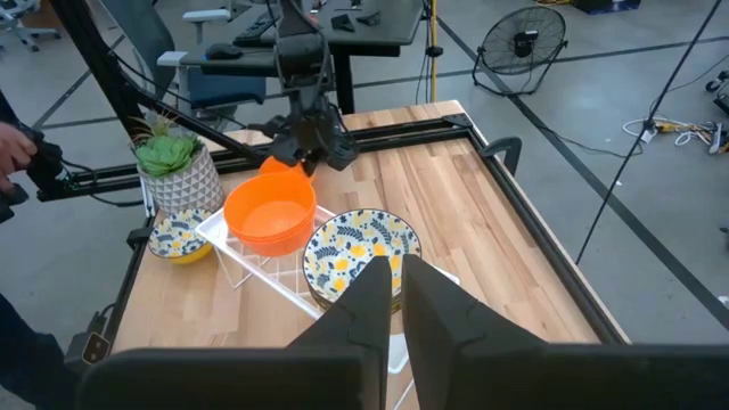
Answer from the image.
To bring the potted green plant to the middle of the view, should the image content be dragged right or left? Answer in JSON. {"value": "right"}
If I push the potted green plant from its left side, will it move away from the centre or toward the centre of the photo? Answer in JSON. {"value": "toward the centre"}
